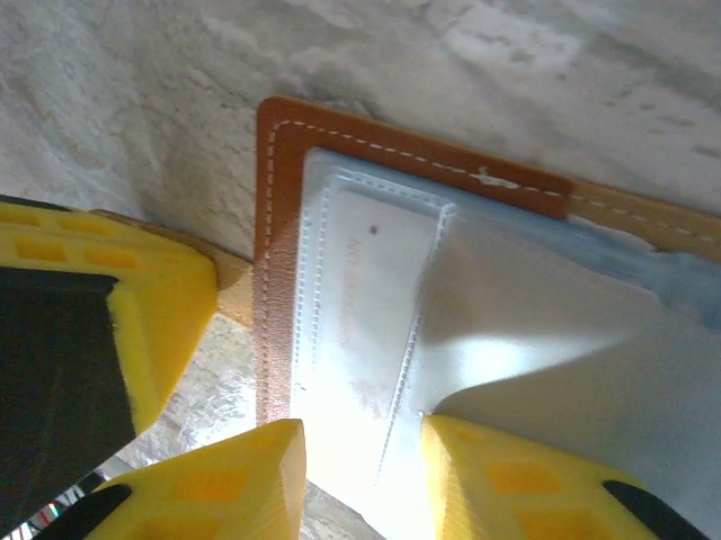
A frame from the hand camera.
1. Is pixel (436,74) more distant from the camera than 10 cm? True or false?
False
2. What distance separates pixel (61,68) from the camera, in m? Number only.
0.110
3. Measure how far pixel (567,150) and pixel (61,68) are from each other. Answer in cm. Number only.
12.0
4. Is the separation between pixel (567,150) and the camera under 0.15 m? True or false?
True
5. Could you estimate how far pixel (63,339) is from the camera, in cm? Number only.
7.4
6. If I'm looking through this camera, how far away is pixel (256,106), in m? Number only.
0.088
